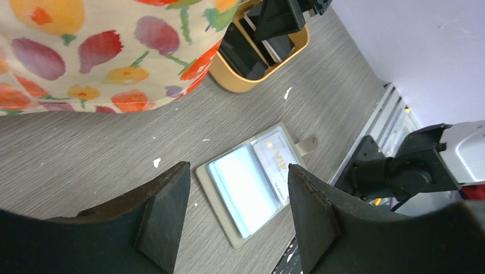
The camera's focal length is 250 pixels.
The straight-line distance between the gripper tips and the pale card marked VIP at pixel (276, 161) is 7.6 inches.
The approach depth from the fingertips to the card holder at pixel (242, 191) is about 2.3 inches.
